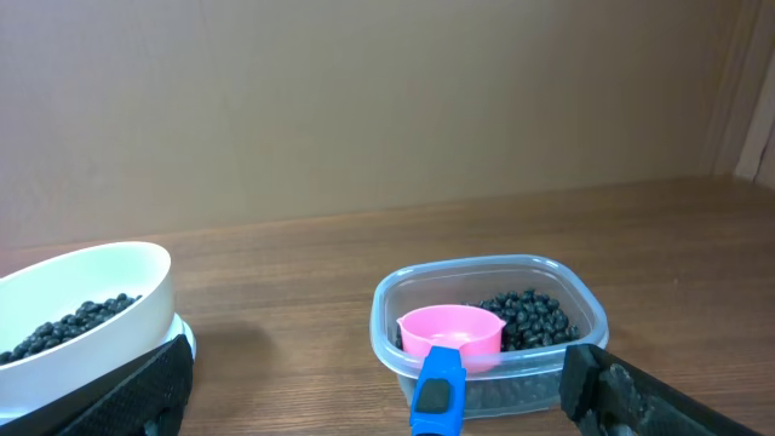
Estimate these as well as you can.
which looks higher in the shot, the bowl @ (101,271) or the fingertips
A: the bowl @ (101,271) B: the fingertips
A: the bowl @ (101,271)
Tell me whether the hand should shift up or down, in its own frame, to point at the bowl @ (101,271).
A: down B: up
A: down
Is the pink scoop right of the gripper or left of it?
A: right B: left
A: right
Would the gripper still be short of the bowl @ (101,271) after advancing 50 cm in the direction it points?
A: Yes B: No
B: No
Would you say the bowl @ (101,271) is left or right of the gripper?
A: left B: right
A: left
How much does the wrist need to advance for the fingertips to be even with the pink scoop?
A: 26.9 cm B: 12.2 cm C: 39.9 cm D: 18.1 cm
D: 18.1 cm
